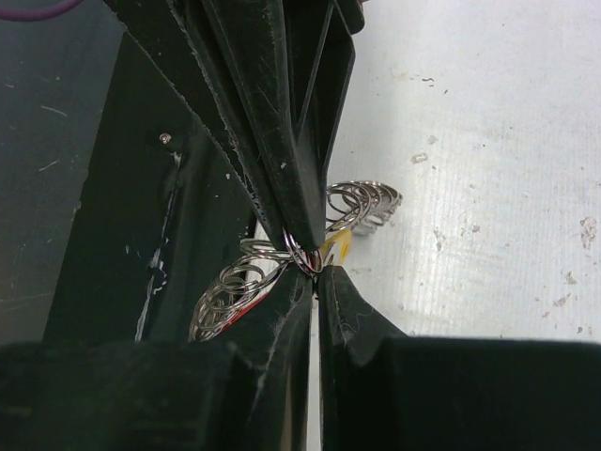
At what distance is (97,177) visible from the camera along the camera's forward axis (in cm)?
31.6

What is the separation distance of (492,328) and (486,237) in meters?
0.06

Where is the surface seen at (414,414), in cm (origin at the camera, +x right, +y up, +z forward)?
(0.9, -1.5, 3.1)

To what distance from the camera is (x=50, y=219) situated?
31.5 centimetres

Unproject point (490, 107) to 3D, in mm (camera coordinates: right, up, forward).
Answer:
(139, 86, 289)

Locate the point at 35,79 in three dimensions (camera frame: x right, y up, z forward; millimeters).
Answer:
(-216, 119, 342)

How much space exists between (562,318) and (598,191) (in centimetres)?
9.1

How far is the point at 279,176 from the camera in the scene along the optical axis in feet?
0.39

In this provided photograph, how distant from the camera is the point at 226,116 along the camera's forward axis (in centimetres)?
11.5

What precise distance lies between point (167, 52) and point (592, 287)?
284 millimetres

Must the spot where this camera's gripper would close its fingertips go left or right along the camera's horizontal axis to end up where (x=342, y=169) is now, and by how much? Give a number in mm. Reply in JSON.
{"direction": "right", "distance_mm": 25}

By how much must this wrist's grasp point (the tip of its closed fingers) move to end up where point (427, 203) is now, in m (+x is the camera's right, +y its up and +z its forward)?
(0.084, 0.033, 0.131)

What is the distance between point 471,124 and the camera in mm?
288

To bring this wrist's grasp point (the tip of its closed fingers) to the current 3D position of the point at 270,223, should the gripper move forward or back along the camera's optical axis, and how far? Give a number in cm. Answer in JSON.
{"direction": "back", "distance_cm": 2.0}

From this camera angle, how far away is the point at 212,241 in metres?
0.30

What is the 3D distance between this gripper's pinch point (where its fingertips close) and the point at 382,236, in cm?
14.2

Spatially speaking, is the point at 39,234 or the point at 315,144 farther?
the point at 39,234

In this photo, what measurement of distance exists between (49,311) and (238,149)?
0.842 ft

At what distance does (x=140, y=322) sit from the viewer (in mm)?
289

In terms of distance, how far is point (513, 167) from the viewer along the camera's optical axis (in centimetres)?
27.8

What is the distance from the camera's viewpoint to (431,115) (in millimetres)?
293

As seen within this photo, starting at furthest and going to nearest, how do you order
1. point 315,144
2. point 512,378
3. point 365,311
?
point 315,144 → point 365,311 → point 512,378

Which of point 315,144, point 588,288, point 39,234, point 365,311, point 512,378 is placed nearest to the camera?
point 512,378

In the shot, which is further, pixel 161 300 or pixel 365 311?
pixel 161 300

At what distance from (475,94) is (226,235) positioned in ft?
0.69

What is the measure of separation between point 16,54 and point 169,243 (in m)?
0.22

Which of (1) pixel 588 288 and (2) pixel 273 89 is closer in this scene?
(2) pixel 273 89
